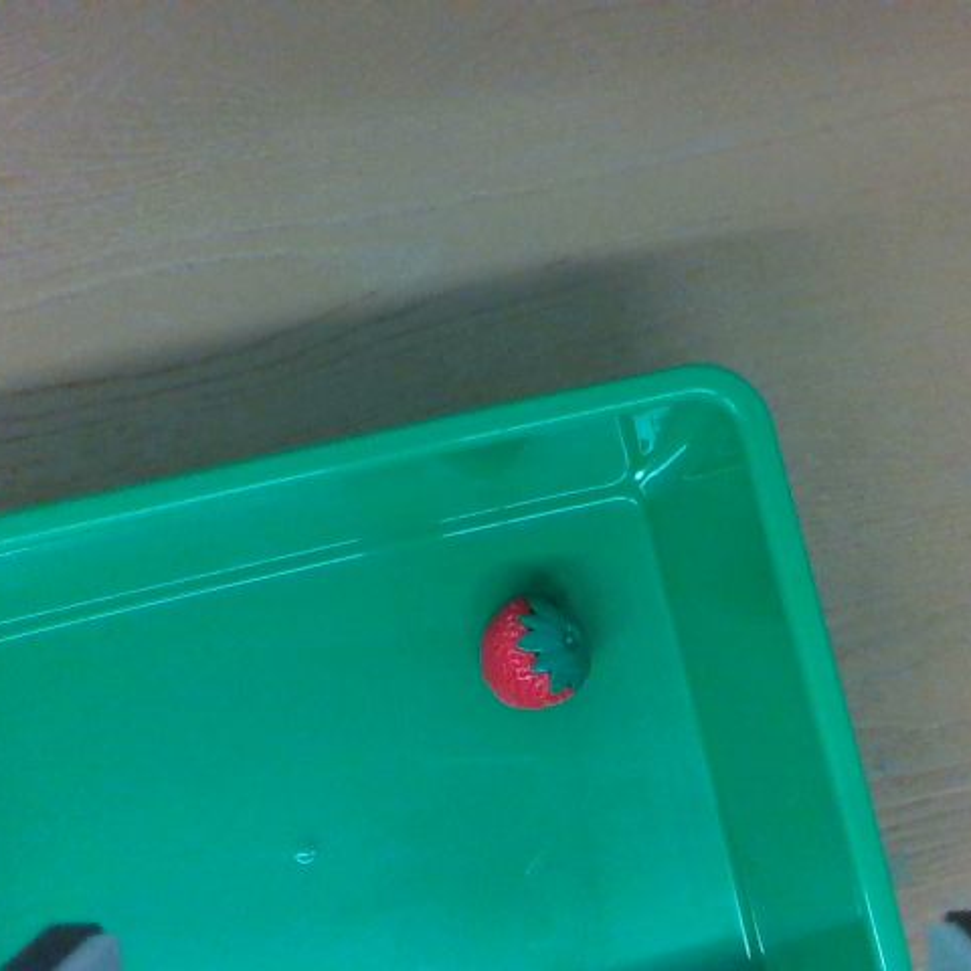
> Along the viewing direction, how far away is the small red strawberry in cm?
approx. 48.2 centimeters
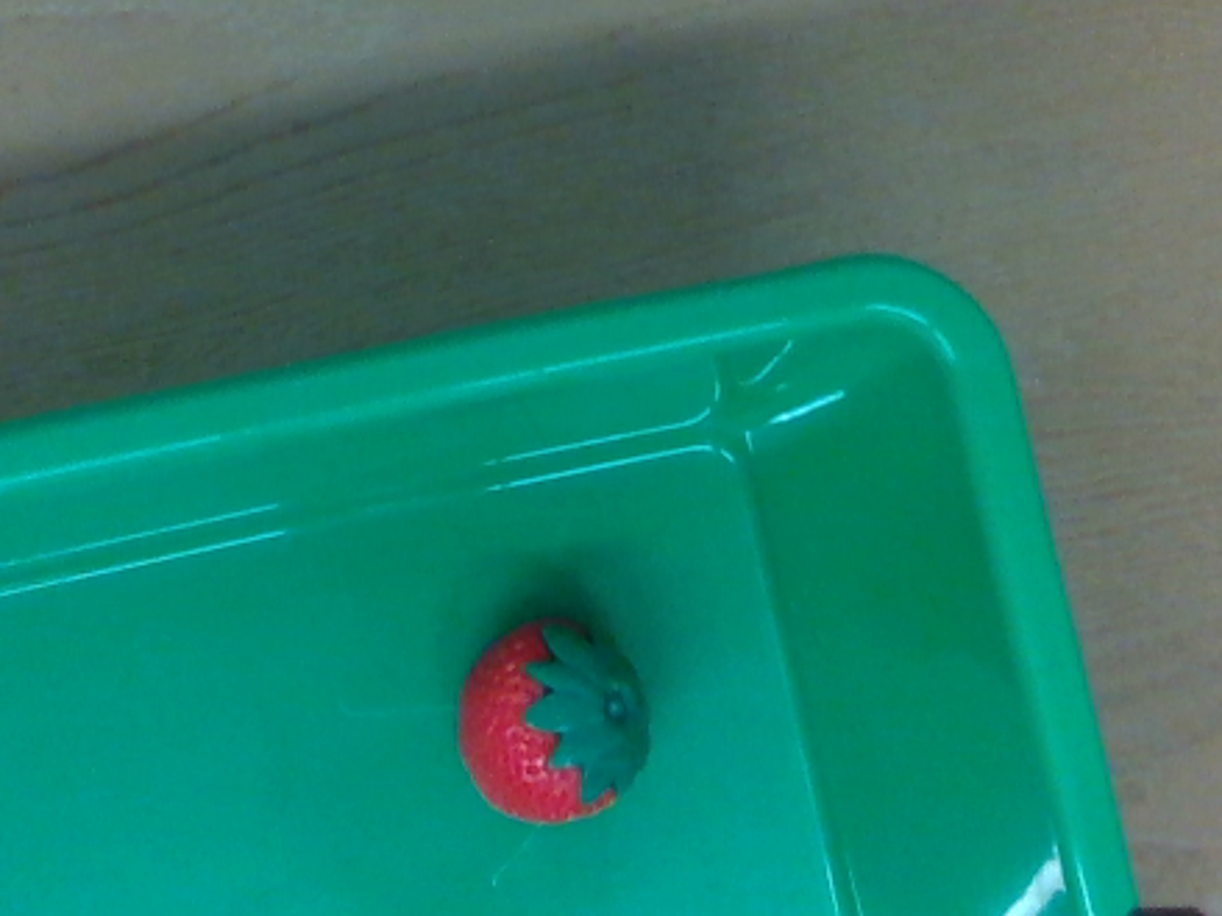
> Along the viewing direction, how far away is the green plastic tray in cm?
approx. 41.3 centimeters
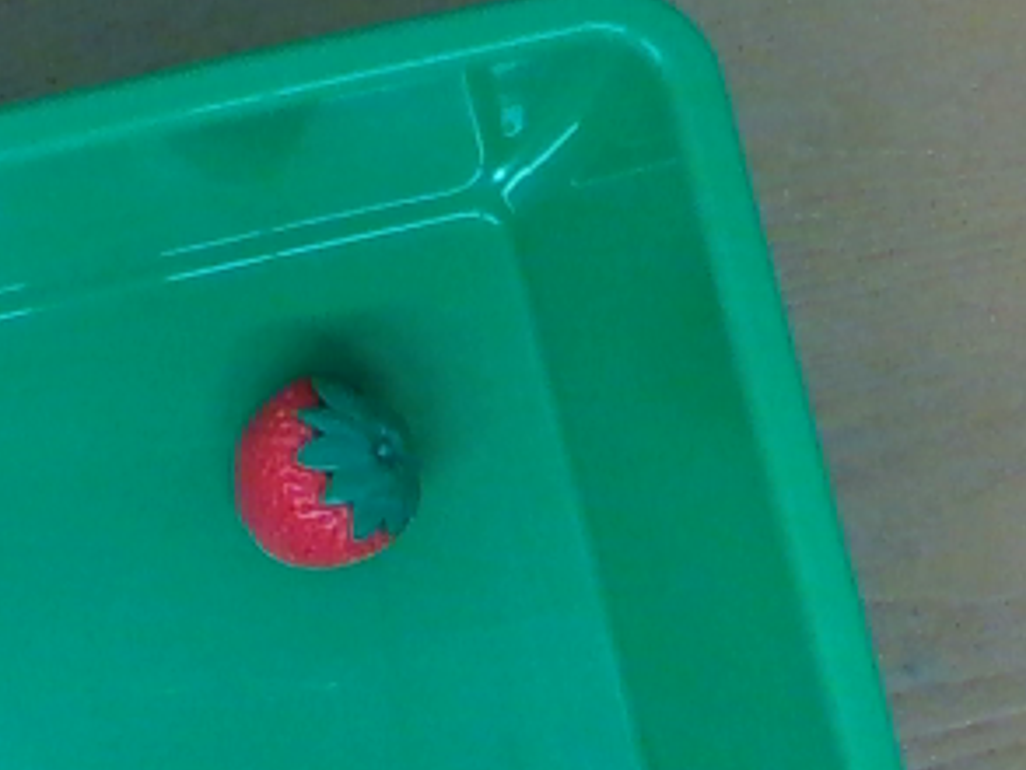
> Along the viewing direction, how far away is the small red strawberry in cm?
approx. 49.5 centimeters
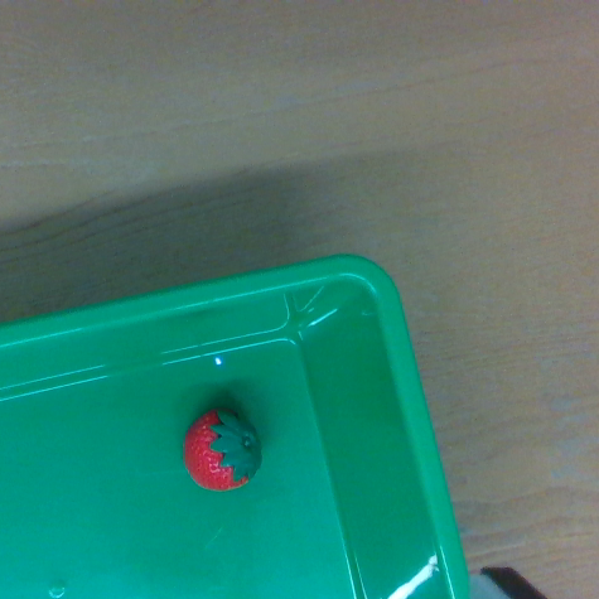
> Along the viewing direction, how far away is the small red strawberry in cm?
approx. 42.3 centimeters
